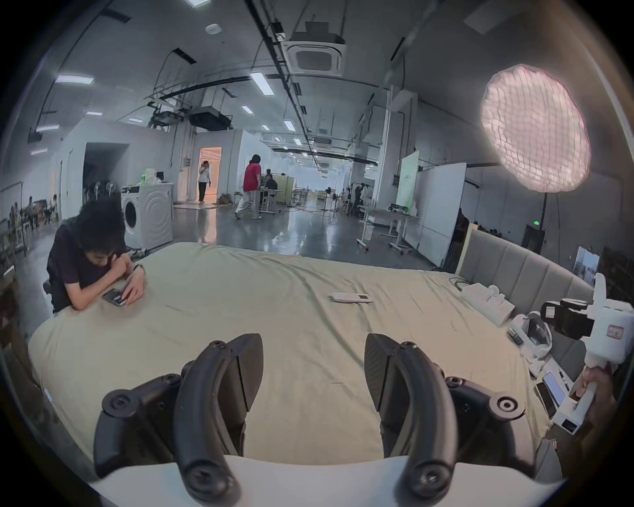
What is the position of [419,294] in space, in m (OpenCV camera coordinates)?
(0.457, 0.179, 0.746)

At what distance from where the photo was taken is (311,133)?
6719 mm

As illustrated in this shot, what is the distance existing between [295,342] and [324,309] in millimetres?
191

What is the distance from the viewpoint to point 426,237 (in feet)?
10.856

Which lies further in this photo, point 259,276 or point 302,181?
point 302,181

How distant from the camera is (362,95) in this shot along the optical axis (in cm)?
469.4

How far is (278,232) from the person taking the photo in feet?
13.760

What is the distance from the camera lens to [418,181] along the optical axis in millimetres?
3648

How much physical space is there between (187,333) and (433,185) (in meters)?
3.985

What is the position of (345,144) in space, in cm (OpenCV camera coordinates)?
(115.5, -452.7, 679.5)

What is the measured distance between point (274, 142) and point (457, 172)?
6780 mm

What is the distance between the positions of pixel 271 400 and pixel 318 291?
49.1 centimetres

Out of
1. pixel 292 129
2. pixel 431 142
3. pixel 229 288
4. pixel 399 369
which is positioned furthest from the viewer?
pixel 292 129

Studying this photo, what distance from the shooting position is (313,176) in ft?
22.843

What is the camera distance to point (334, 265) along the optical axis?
3.435 feet

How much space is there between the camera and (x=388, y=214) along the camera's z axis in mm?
3222

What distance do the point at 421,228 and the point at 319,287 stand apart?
3.616m

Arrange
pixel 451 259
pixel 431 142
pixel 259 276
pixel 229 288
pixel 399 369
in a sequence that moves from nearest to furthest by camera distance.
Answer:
pixel 399 369 → pixel 229 288 → pixel 259 276 → pixel 451 259 → pixel 431 142

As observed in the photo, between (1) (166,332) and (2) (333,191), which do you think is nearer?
(1) (166,332)

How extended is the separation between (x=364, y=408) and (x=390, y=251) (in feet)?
10.652

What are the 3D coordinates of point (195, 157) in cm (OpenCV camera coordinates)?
(-473.7, -379.8, 569.6)

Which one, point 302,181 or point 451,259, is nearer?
point 451,259

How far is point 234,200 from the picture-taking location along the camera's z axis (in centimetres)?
634.6
